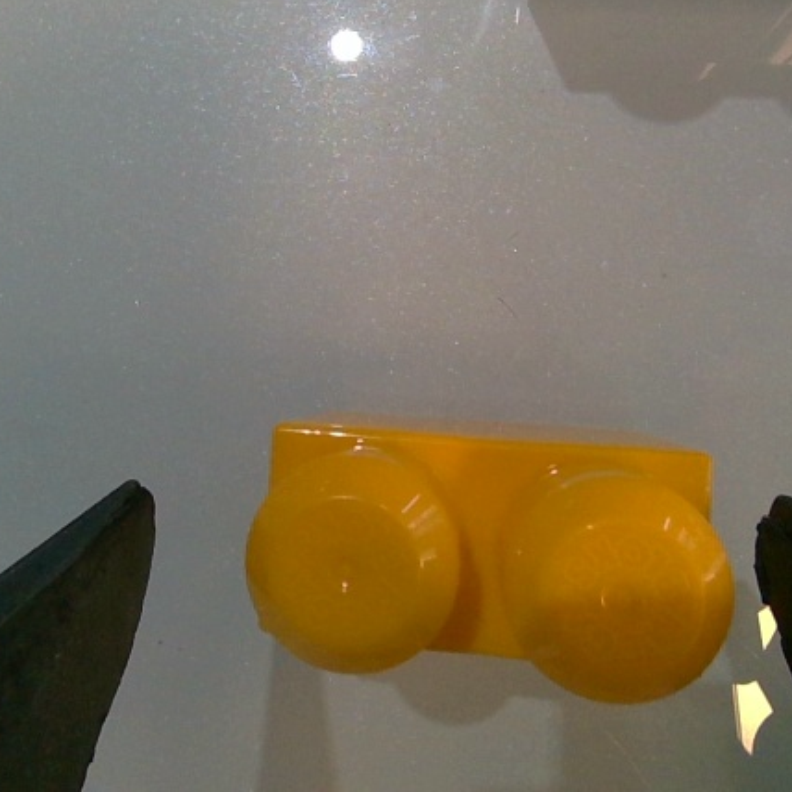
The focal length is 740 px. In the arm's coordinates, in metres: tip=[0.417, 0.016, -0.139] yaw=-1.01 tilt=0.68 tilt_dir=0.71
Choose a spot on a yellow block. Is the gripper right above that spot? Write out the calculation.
Yellow block: pixel (487, 574)
Where the gripper would land: (449, 514)
Error right in the image ~ 0.006 m
Error up in the image ~ -0.007 m
Image right, in the arm's axes = (cos(yaw), sin(yaw)) = (cos(-1.01), sin(-1.01)) = (0.532, -0.847)
Image up, in the arm's axes = (-sin(yaw), cos(yaw)) = (0.847, 0.532)
Move = error right * image right + error up * image up = 0.006 * (0.532, -0.847) + (-0.007) * (0.847, 0.532) = (-0.003, -0.009) m
Target = tip + move = (0.417, 0.016) + (-0.003, -0.009) = (0.414, 0.007) m
Length of the move = sqrt((-0.003)**2 + (-0.009)**2) = 0.009 m
Lined up (within 0.02 m)? 0.009 < 0.02, so yes
